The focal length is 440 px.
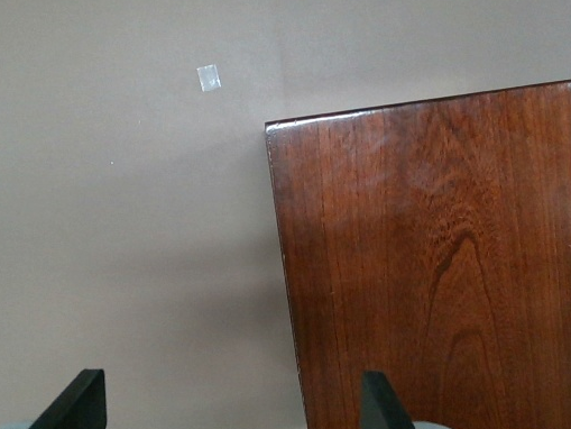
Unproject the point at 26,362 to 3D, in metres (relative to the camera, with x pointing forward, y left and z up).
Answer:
(0.584, 0.363, -0.207)

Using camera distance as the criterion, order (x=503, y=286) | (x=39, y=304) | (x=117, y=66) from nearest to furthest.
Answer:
(x=503, y=286) < (x=117, y=66) < (x=39, y=304)

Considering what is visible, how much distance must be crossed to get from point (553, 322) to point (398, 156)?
0.674 feet

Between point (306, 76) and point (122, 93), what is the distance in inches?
9.18

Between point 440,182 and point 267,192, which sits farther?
point 267,192

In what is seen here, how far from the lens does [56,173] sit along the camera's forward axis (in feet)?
1.798

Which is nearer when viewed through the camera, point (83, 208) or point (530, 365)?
point (530, 365)

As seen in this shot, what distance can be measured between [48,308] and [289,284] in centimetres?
39.2

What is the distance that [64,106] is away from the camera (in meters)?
0.536

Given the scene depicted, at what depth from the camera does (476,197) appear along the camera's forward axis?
0.371 meters

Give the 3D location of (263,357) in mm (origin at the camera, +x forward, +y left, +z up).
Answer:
(604, 32, -200)

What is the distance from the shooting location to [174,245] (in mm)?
573

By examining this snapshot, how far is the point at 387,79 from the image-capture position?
1.826 feet

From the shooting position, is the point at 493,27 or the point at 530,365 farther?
the point at 493,27

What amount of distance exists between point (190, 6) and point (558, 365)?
1.798 feet

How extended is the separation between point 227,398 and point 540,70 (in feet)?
1.978

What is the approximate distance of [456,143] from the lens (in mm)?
363

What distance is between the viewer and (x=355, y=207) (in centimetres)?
36.5

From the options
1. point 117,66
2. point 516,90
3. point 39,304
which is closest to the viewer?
point 516,90

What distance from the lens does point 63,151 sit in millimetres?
544

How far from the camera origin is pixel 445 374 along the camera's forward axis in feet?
1.296

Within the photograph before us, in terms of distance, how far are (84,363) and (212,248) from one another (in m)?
0.245

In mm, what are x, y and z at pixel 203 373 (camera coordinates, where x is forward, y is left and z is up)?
(603, 115, -223)
